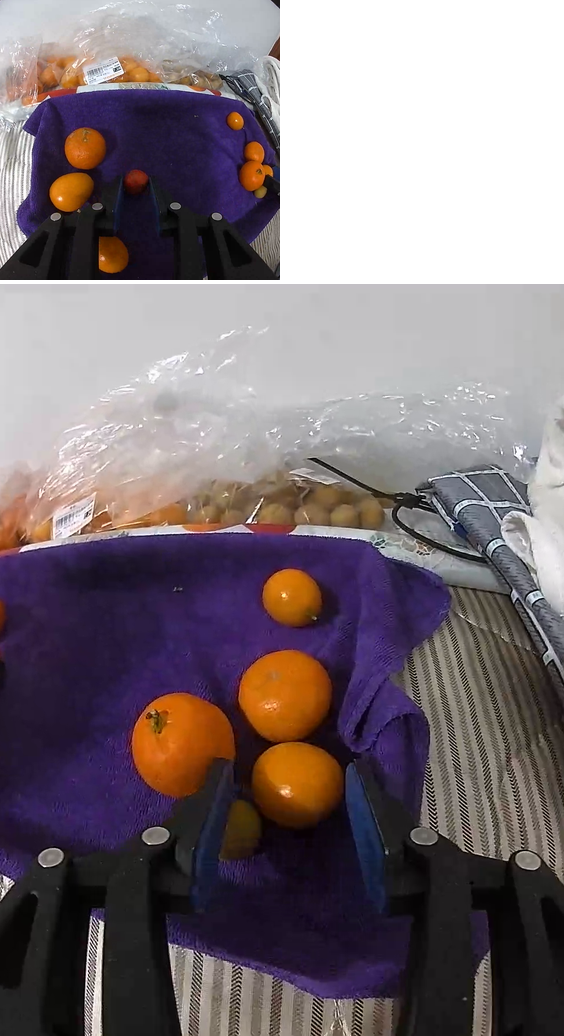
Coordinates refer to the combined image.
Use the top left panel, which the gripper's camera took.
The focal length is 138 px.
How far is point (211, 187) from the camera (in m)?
0.142
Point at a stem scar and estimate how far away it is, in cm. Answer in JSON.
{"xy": [85, 132], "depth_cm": 12.0}
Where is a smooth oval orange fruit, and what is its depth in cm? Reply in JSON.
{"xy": [71, 191], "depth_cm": 9.5}
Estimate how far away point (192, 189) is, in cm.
13.9
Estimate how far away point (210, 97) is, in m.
0.182
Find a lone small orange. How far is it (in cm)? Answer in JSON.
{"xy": [235, 120], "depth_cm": 18.4}
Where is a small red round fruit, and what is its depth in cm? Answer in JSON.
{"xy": [136, 181], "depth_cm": 11.4}
